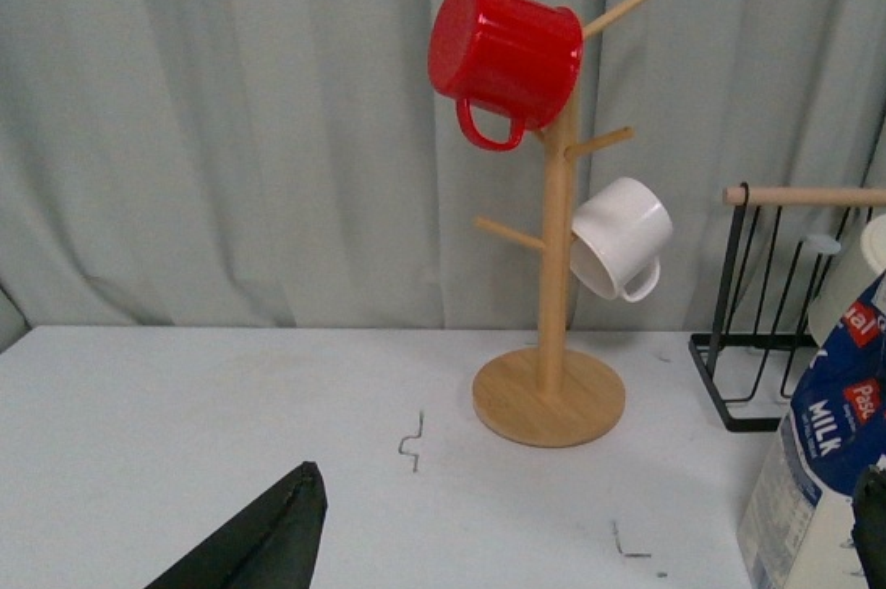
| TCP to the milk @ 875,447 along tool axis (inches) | 5 |
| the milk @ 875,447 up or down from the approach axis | down |
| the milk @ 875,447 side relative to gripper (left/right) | right |
